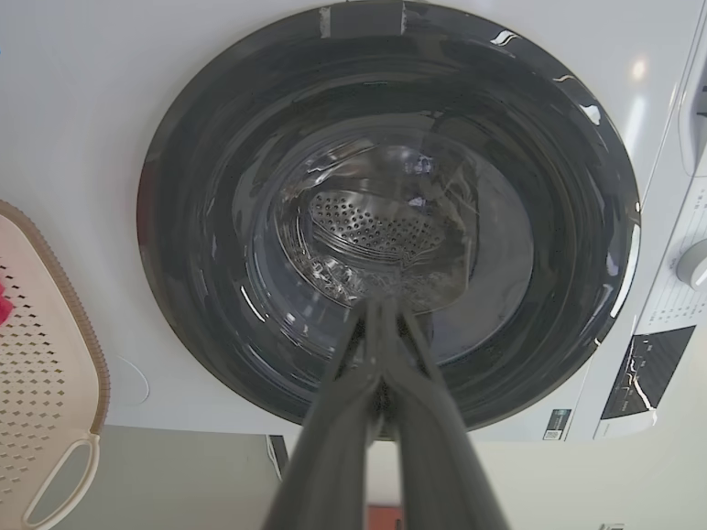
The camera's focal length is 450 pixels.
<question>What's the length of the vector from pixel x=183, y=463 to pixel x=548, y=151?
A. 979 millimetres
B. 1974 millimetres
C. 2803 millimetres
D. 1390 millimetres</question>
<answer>A. 979 millimetres</answer>
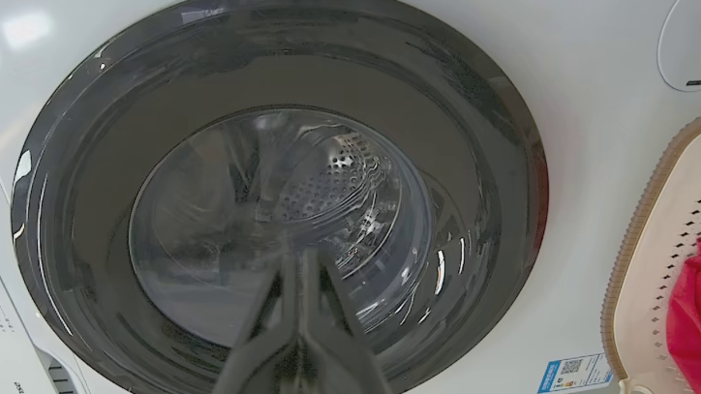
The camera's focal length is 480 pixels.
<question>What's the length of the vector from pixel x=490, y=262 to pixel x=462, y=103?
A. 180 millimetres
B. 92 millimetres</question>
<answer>A. 180 millimetres</answer>
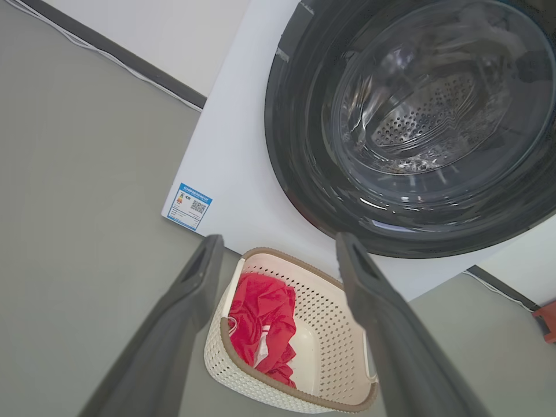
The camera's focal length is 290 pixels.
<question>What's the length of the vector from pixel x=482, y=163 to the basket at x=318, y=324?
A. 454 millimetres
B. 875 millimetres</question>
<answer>A. 454 millimetres</answer>
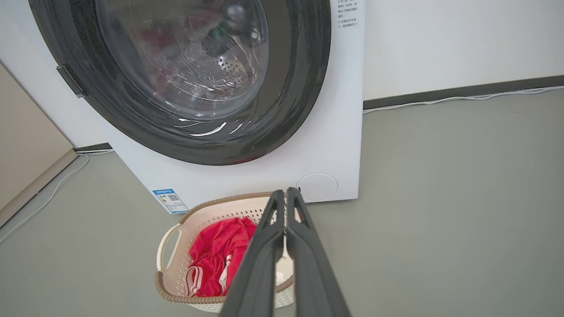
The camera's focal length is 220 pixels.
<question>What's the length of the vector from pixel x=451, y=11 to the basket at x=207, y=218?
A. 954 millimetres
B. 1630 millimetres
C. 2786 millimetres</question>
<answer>A. 954 millimetres</answer>
